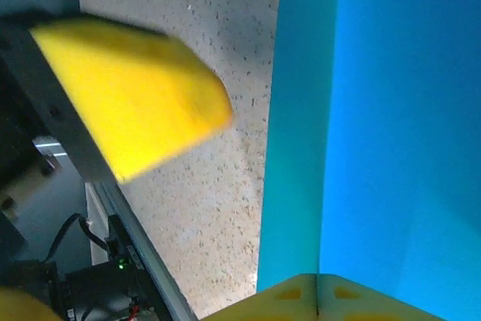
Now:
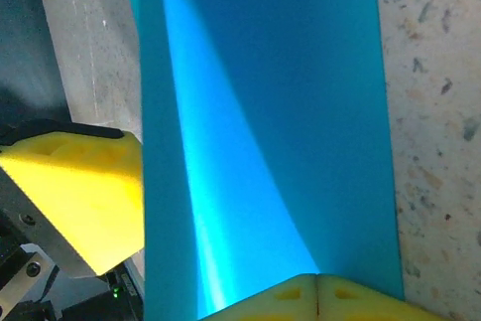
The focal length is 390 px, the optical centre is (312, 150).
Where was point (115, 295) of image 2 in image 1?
[120, 266]
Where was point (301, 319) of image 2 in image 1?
on the gripper
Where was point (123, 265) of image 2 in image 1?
[129, 237]
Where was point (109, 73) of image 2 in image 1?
hidden
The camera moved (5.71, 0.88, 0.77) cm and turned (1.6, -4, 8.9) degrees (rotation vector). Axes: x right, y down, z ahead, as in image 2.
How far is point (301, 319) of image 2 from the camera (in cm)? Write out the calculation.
Match in image 1: it moves with the camera, so can't triangulate
Estimated depth ~ 7.0 cm
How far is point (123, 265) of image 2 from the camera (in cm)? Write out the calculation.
Match in image 1: (129, 237)
Lens distortion: small
With the camera's turn undone = (129, 237) rotated by (-1.6, 4, -8.9) degrees = (176, 271)
Shift in x = 176 - 123 = 53 px
Pixels from centre = 176 - 312 = -136 px
Depth = (focal length * move right - pixels from centre * move ahead) / shift = (390 * 5.71 - (-136) * 0.77) / 53 = (2226.9 - (-104.72)) / 53 = 2331.62 / 53 = 44.0 cm
